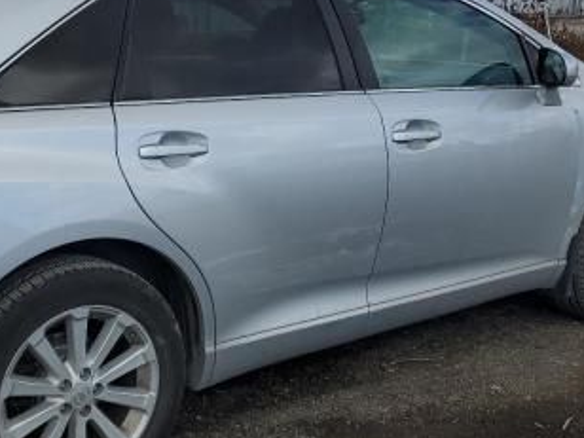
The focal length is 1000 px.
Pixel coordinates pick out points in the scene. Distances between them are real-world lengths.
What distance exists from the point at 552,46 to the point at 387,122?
106 centimetres

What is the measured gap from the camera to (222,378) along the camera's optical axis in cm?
335

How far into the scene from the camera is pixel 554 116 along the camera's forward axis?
4.33 meters

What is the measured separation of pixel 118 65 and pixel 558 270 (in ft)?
7.88

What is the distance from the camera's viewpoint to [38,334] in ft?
8.87

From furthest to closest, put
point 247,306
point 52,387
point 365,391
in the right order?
point 365,391
point 247,306
point 52,387

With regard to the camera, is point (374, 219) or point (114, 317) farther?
point (374, 219)

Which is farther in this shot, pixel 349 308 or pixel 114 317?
pixel 349 308

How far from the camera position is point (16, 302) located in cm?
263

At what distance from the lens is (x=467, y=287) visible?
4.10 m

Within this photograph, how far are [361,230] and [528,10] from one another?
19.8 meters

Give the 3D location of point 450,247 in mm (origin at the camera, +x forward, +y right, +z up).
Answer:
(3956, 604, -111)

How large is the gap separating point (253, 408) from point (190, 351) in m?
0.65

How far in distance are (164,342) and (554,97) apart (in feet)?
7.17

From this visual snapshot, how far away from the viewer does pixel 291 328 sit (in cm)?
346

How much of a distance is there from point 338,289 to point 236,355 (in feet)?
1.59

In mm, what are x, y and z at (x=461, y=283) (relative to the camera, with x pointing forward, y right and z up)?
(4079, 668, -258)

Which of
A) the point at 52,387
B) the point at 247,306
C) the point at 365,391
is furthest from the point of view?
the point at 365,391

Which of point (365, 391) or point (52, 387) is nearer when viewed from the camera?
point (52, 387)

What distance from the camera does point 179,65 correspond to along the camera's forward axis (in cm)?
316

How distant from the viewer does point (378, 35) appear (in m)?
3.80

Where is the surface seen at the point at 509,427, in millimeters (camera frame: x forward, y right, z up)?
(3720, 779, -757)

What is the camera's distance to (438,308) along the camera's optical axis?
13.2ft
